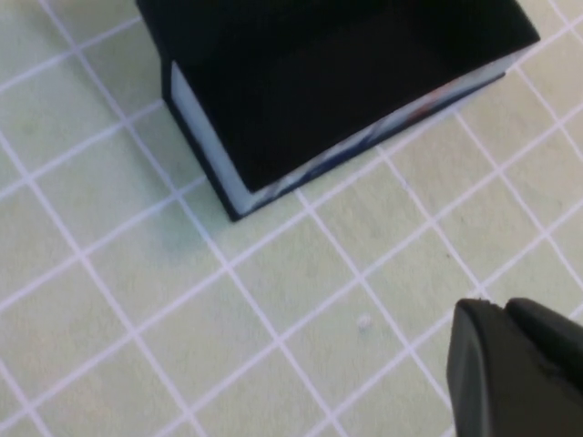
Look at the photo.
Going by depth from the camera, is the spot at <531, 370> the nearer one relative to the spot at <143, 87>? Return a boolean.
Answer:
True
Going by depth from the camera, is the case near <318, 73> the nearer one relative to the spot at <509, 335>? Return a boolean.
Answer:
False
From the camera's point of view, is the spot at <478, 74> more than 20 cm away? Return a boolean.
Answer:
True
Distance of the spot at <329, 326> from the lens? (in centimeters) Leave out the unit.
Answer:
25
Tell me how far into the scene the spot at <429, 317> sits, measured from the camera. (in centimeters) Leave out the unit.
Answer:
26
From where this photo was taken, how far away is the spot at <15, 53>? (in centimeters) Leave out the unit.
Answer:
25
I'd like to know the distance between the spot at <531, 370> and the case near <318, 73>. (in centimeters) Leave out the unit.
Answer:
18
